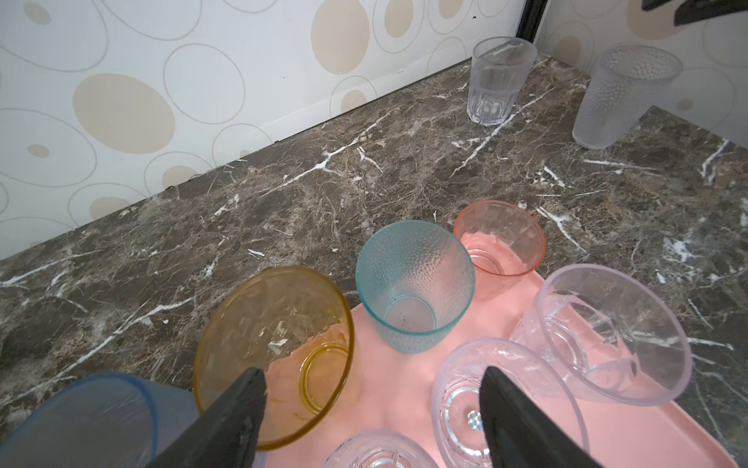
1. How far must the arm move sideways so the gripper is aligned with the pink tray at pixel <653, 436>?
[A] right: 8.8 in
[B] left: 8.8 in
[A] right: 8.8 in
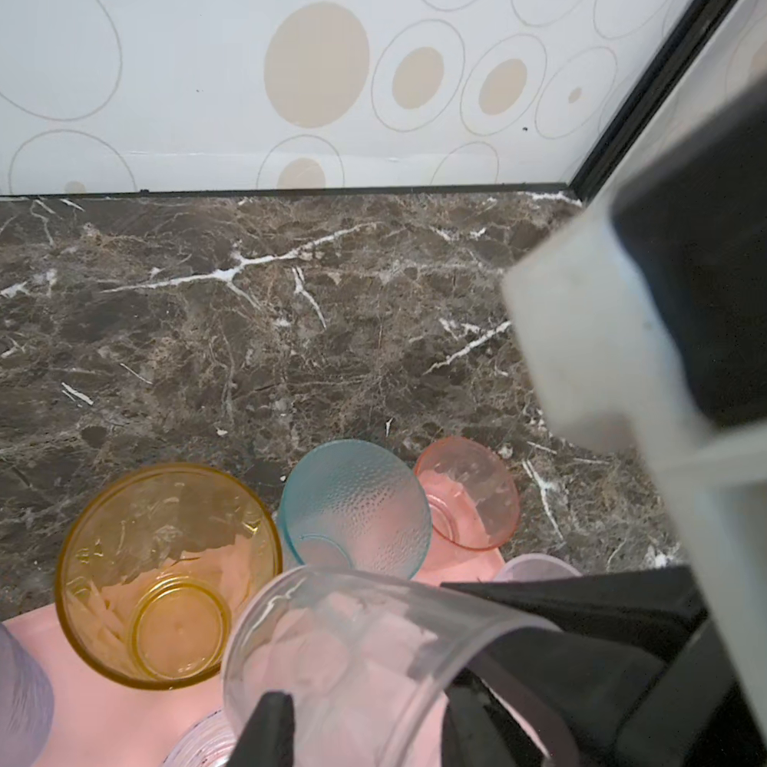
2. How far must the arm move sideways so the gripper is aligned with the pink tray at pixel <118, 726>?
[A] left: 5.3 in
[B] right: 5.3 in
[A] left: 5.3 in
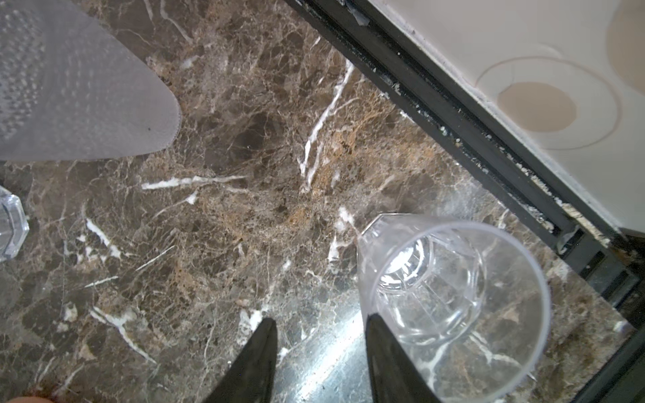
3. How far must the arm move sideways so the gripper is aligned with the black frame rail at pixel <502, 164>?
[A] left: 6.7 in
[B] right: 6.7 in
[B] right: 6.7 in
